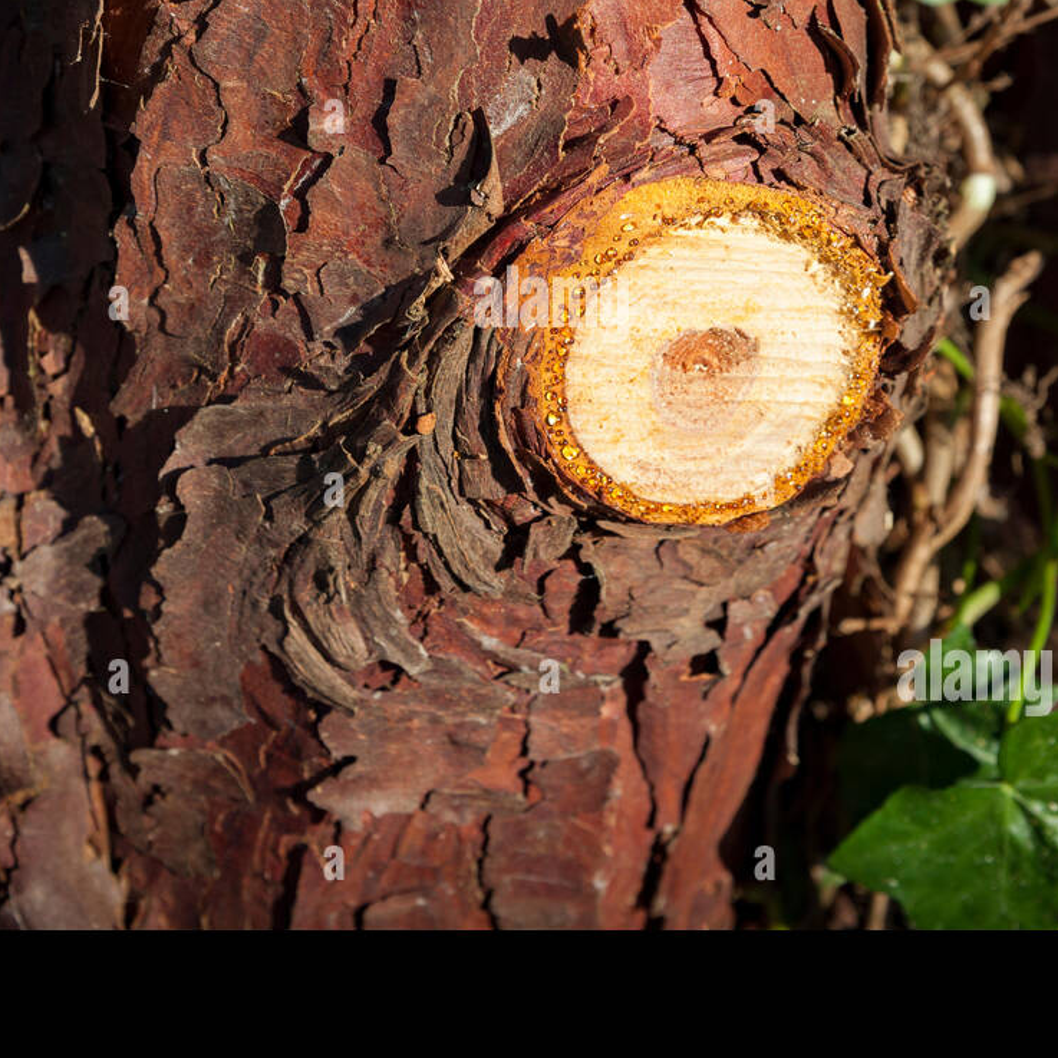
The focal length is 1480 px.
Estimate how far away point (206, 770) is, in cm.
21.1
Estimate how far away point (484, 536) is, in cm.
18.5
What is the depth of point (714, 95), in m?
0.179
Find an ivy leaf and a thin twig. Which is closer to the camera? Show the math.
Ivy leaf: pixel (1035, 833), depth ≈ 22.6 cm
Thin twig: pixel (979, 444), depth ≈ 25.3 cm
Compare the depths: 22.6 < 25.3
Answer: ivy leaf
